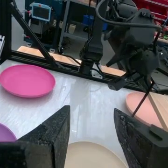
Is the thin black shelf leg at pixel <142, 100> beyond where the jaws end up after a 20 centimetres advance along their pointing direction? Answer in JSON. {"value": true}
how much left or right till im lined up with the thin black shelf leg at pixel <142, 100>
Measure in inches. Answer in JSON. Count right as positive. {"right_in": 7.4}
